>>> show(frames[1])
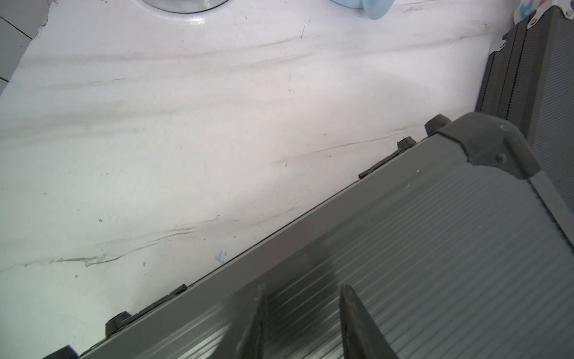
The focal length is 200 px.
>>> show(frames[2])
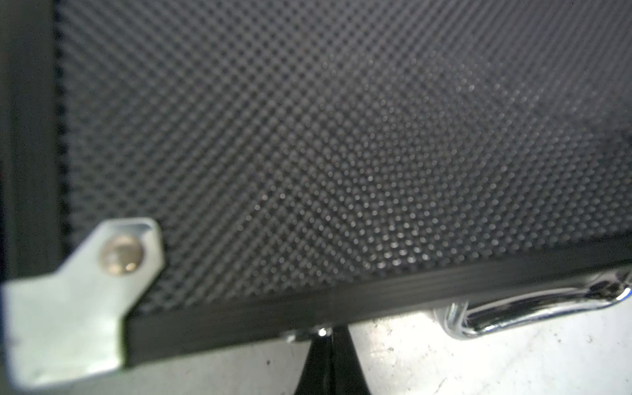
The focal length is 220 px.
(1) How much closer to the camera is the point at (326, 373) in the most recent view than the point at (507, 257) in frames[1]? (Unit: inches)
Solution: 1.9 inches
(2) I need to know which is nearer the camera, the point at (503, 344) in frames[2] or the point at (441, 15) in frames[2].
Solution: The point at (441, 15) in frames[2]
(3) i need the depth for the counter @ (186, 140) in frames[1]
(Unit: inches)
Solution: 7.9 inches
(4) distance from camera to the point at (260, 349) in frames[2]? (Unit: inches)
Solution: 3.5 inches
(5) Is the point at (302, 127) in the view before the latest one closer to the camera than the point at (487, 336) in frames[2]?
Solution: No
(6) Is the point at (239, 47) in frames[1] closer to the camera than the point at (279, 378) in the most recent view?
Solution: No
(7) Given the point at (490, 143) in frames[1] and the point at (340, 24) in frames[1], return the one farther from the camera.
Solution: The point at (340, 24) in frames[1]
